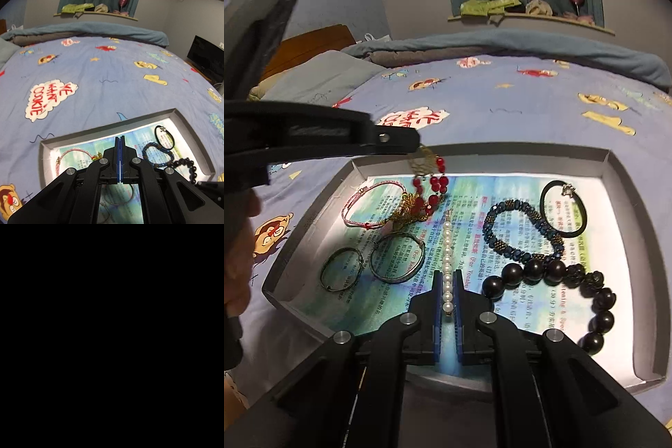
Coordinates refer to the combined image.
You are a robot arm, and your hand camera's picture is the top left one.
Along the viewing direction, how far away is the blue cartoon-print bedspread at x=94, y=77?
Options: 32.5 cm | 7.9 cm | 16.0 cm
32.5 cm

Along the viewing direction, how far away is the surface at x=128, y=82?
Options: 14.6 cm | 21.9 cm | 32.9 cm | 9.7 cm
32.9 cm

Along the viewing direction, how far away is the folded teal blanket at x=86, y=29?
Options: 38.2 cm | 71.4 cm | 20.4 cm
71.4 cm

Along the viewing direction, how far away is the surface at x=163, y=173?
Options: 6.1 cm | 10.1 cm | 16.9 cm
6.1 cm

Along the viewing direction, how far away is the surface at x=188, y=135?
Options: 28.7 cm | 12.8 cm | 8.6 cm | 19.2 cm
19.2 cm

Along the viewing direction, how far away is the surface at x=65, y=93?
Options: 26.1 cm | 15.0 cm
26.1 cm

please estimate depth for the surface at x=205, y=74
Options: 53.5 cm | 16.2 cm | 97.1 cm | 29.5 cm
97.1 cm

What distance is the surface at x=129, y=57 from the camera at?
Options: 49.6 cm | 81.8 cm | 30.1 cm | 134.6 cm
49.6 cm

